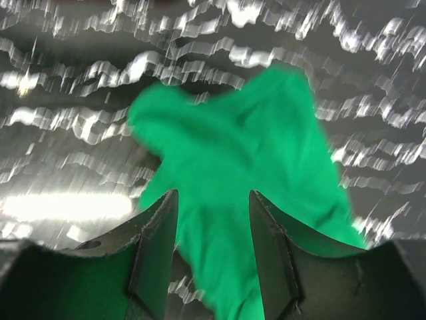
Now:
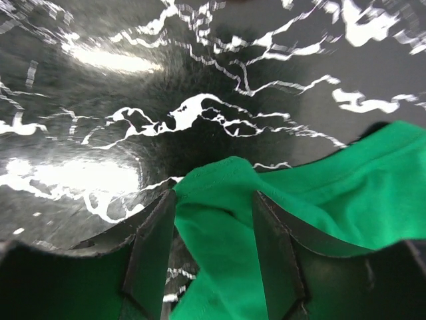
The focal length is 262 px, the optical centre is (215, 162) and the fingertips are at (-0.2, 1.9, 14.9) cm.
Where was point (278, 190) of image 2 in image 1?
[197, 110]
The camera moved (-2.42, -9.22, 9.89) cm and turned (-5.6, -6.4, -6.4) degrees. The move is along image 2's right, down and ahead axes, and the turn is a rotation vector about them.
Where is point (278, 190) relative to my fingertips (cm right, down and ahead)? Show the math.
Match in image 1: (197, 110)
Lens distortion: small
Without the rotation = (197, 110) rotated by (5.6, 6.4, 6.4) degrees = (234, 83)
Shift in y = 83 - 190 = -107 px
Pixels from centre = 83 - 162 = -79 px
Depth = (focal length * move down - pixels from centre * move ahead) / shift = (262 * (-9.22) - (-79) * 9.89) / (-107) = (-2415.64 - (-781.31)) / (-107) = -1634.33 / (-107) = 15.3 cm
Right of the camera = (x - centre x) * depth / focal length = (278 - 215) * 15.3 / 262 = 3.7 cm
Down from the camera = (y - centre y) * depth / focal length = (190 - 162) * 15.3 / 262 = 1.6 cm
From the fingertips = (right, down, depth) - fingertips = (3.7, 1.6, 15.3) - (-0.2, 1.9, 14.9) = (3.9, -0.3, 0.4) cm
Would closing now pinch that exact spot? maybe
